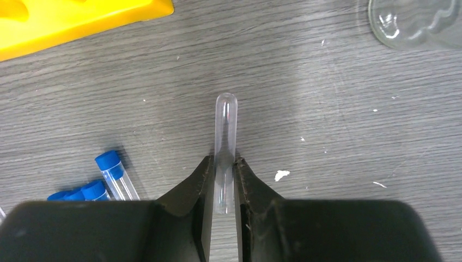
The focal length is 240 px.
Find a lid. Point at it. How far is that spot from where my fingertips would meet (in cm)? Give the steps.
Where the fingertips would meet: pixel (223, 162), depth ≈ 14.9 cm
Lid: pixel (93, 189), depth ≈ 15.1 cm
Forward = object depth - fingertip depth = 15.1 - 14.9 = 0.2 cm
Right of the fingertips ≈ -8.3 cm
Down from the fingertips ≈ 1.8 cm
Total distance = √(forward² + right² + down²) = √(0.2² + (-8.3)² + 1.8²) = 8.5 cm
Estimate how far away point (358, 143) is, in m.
0.14
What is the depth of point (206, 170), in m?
0.12
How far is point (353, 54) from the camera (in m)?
0.13
